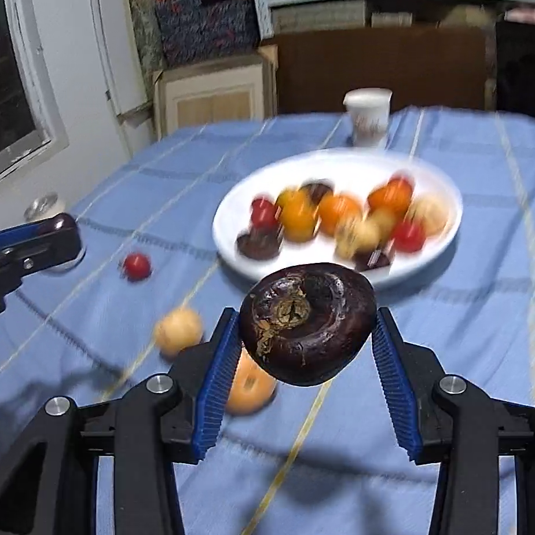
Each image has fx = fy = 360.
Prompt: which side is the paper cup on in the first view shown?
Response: right

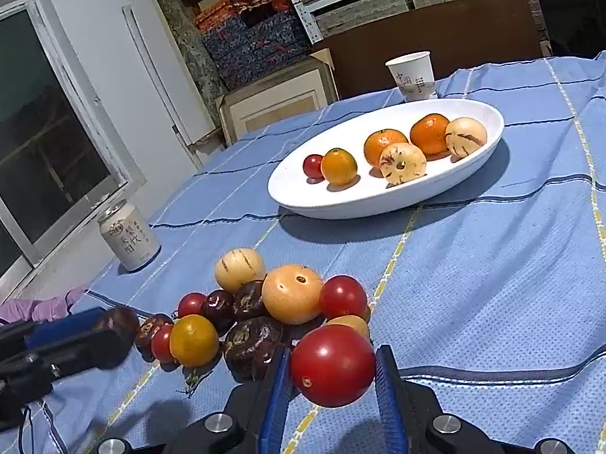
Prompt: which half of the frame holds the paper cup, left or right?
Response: right

